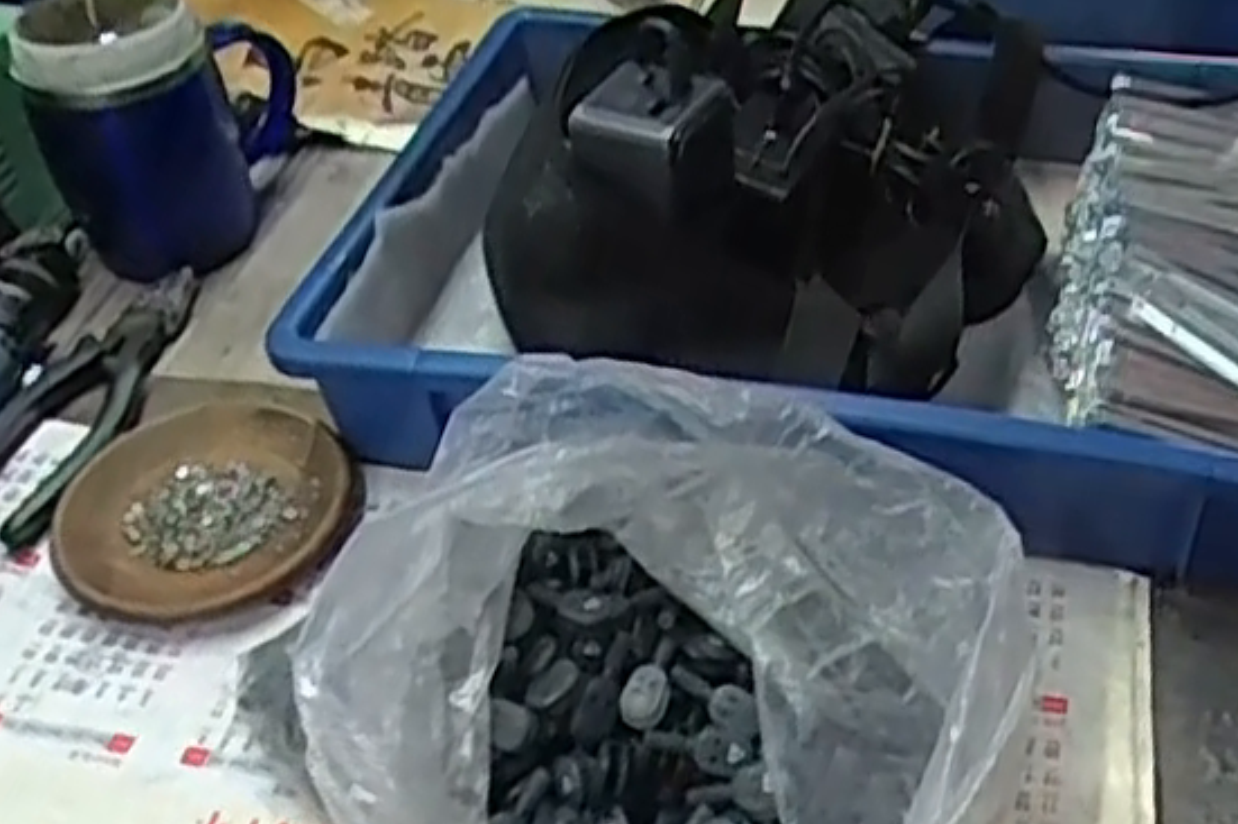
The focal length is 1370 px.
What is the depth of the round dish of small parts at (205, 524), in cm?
56.2
